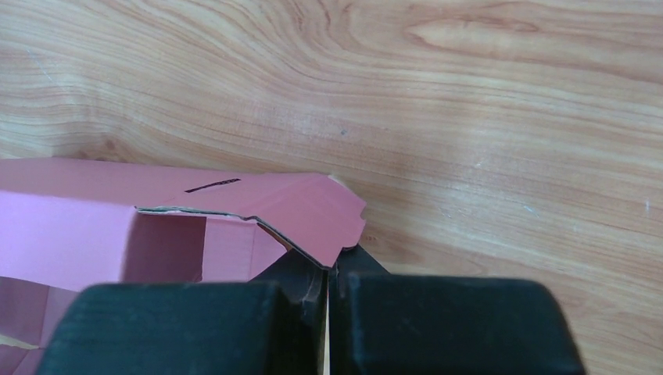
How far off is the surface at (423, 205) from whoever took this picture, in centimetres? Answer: 14.7 cm.
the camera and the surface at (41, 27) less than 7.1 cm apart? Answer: No.
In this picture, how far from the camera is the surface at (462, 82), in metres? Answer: 0.134 m.
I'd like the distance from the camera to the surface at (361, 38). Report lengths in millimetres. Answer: 139 mm.
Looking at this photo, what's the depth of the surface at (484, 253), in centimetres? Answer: 14.5 cm.
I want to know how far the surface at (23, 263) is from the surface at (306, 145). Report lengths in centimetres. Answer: 10.3 cm.
